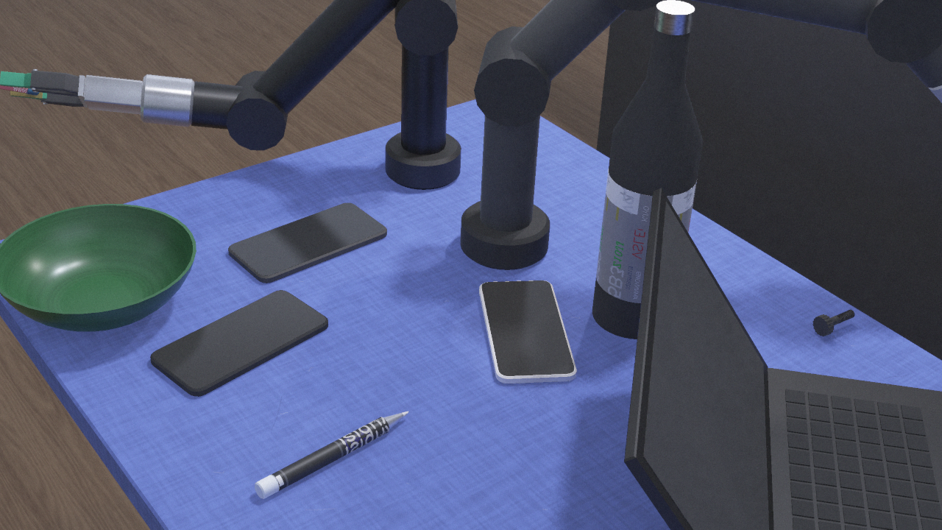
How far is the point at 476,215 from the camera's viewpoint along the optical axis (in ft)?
3.961

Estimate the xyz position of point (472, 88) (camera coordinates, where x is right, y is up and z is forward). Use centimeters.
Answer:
(0.5, 44.2, 307.7)

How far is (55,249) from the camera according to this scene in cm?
114.8

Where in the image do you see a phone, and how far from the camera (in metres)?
[306,242], 1.204 metres

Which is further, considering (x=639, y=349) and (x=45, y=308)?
(x=45, y=308)

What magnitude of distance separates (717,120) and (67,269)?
2.571ft

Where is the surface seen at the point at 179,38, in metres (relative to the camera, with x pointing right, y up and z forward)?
(-0.776, 0.602, 3.261)

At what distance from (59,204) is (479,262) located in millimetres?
1610

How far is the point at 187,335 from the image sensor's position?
3.520 feet

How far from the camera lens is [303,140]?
9.243 feet

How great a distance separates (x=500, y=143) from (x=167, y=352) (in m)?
0.353

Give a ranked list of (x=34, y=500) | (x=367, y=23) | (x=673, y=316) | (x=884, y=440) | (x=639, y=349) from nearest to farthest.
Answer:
1. (x=639, y=349)
2. (x=673, y=316)
3. (x=884, y=440)
4. (x=367, y=23)
5. (x=34, y=500)

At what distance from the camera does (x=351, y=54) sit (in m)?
3.218

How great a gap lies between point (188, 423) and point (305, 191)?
0.378 meters

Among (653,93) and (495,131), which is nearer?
(653,93)

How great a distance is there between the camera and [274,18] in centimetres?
340.1

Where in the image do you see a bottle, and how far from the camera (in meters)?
[645,167], 1.011 meters

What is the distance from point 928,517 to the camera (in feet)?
3.006

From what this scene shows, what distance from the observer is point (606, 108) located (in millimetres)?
1657
